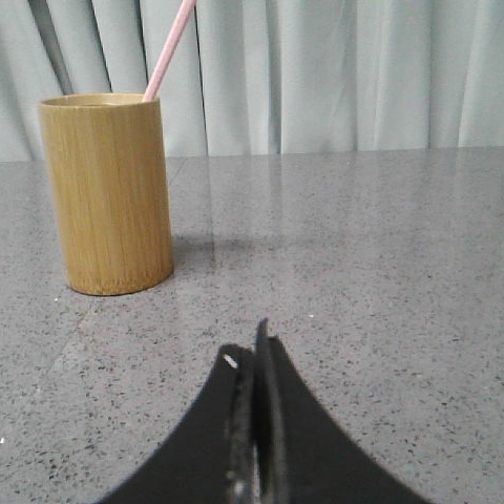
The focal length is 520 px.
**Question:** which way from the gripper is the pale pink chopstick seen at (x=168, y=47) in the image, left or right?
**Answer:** Left.

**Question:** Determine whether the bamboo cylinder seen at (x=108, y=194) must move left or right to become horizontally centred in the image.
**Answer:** Right.

